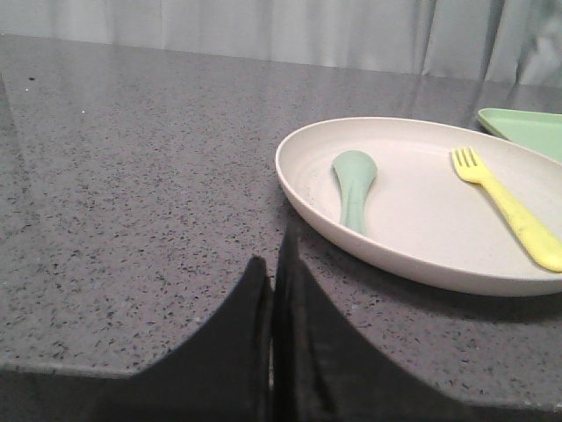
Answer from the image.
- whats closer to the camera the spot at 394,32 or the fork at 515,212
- the fork at 515,212
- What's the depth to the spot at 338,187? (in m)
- 0.32m
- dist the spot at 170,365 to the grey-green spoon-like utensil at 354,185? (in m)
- 0.25m
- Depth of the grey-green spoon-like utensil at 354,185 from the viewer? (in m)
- 0.31m
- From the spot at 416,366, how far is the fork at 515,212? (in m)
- 0.15m
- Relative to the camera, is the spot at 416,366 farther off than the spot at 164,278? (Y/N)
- N
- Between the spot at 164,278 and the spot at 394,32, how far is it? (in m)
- 0.64m
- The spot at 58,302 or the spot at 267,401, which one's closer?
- the spot at 267,401
